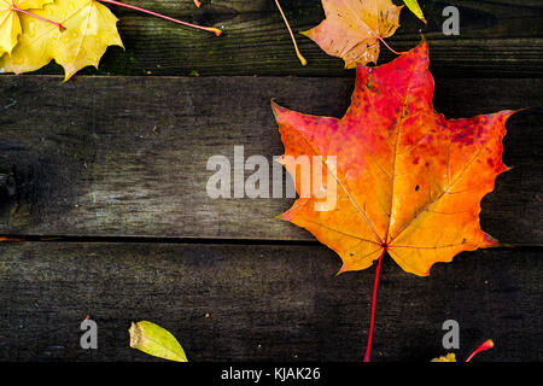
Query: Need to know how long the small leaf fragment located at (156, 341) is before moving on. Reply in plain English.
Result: About 0.041 m.
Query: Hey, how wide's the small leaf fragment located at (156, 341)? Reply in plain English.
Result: Close to 0.018 m.
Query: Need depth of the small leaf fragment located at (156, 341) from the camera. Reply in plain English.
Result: Around 0.343 m.
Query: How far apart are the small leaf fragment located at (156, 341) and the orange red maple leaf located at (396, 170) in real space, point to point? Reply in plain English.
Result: Best guess: 0.182 m.
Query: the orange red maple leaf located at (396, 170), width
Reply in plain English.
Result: 0.147 m wide.
